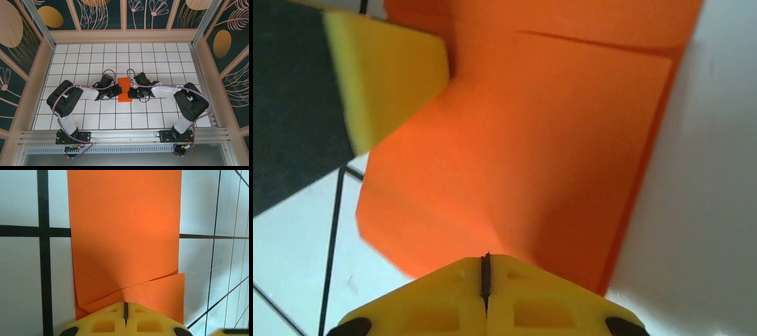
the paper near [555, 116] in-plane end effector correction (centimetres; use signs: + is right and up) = [2, 3]
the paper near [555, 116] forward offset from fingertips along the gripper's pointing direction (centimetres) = 3
